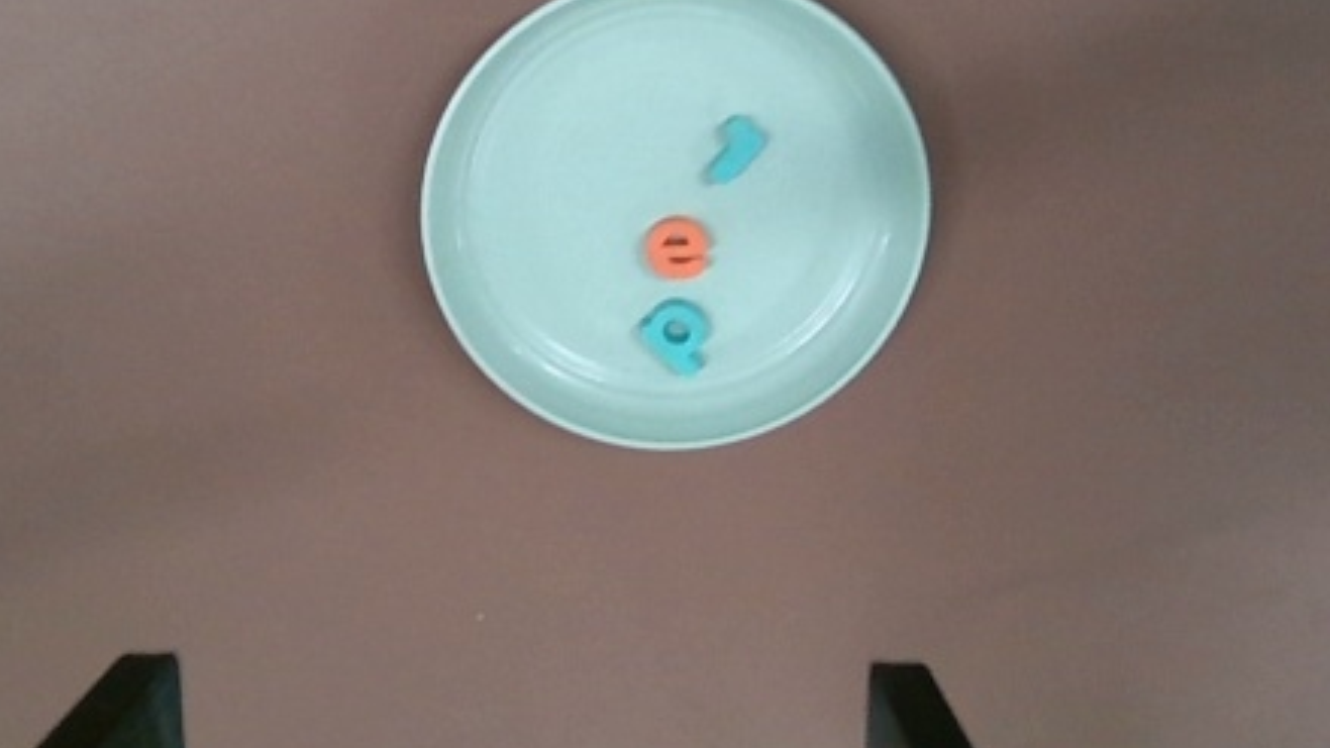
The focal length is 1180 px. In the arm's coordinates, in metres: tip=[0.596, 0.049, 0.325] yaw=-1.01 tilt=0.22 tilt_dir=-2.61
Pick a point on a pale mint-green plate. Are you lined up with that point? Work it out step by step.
Pale mint-green plate: at (577, 137)
Going straight down, the gripper lands at: (582, 148)
Gap right in the image ≈ -0.002 m
Gap up in the image ≈ 0.005 m
Image right, in the arm's axes = (cos(yaw), sin(yaw)) = (cos(-1.01), sin(-1.01)) = (0.532, -0.847)
Image up, in the arm's axes = (-sin(yaw), cos(yaw)) = (0.847, 0.532)
Move = gap right × image right + gap up × image up = -0.002 × (0.532, -0.847) + 0.005 × (0.847, 0.532) = (0.003, 0.004) m
New position = tip + move = (0.596, 0.049) + (0.003, 0.004) = (0.599, 0.053) m
Length of the move = √(0.003² + 0.004²) = 0.005 m
Lined up (within 0.02 m)? 0.005 < 0.02, so yes
